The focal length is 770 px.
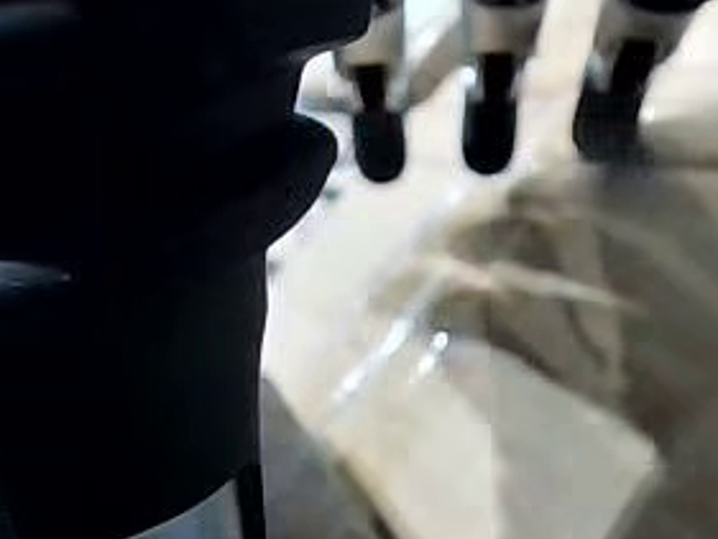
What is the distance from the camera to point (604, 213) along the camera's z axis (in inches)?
5.42

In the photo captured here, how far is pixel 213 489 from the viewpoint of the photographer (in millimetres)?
72

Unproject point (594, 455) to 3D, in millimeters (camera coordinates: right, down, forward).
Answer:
(33, 26, 108)

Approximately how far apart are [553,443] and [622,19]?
0.07 metres

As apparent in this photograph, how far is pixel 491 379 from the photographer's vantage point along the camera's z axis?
0.13 m

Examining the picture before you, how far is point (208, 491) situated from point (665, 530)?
6.3 centimetres

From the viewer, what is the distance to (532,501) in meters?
0.11

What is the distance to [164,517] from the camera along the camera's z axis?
0.227 ft

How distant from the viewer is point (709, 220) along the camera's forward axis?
0.398ft

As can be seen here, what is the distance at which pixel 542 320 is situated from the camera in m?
0.13

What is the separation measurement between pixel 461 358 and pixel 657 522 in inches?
1.79

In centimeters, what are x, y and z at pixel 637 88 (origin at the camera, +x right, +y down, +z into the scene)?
(4.9, -3.1, 13.1)

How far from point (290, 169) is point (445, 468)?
76 mm

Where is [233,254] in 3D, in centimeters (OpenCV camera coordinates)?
(-0.9, -0.1, 6.0)

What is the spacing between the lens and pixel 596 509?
0.338 ft

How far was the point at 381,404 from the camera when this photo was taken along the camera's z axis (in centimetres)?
14.2
